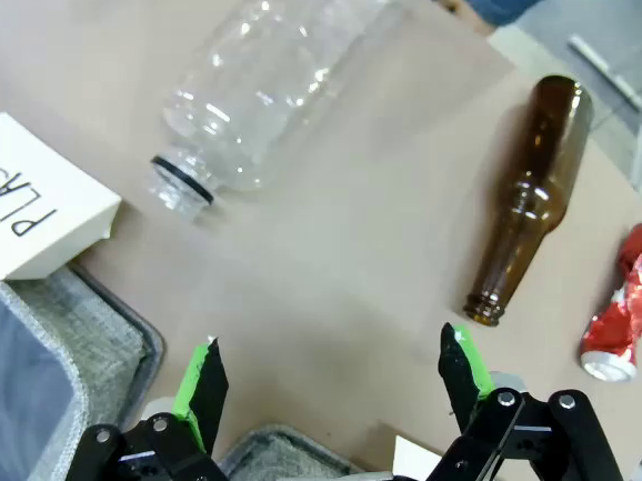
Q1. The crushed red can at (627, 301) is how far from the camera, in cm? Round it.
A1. 23 centimeters.

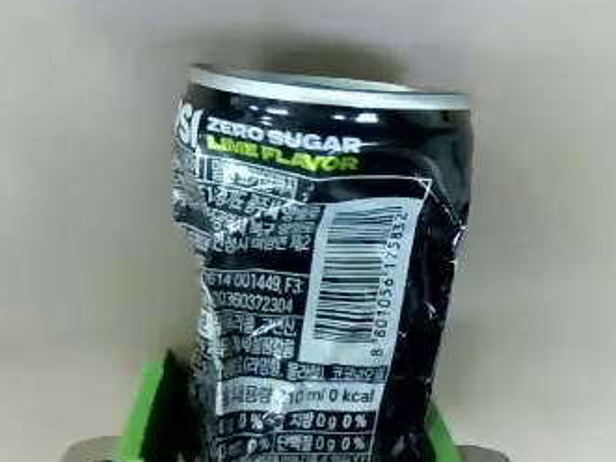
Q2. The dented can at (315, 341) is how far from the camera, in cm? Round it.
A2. 11 centimeters.

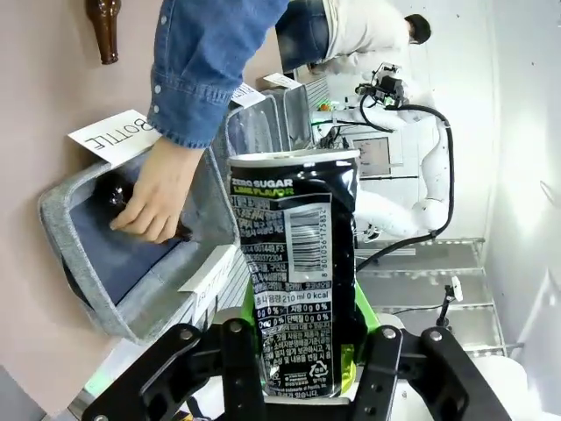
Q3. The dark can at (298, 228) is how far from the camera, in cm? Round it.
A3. 11 centimeters.

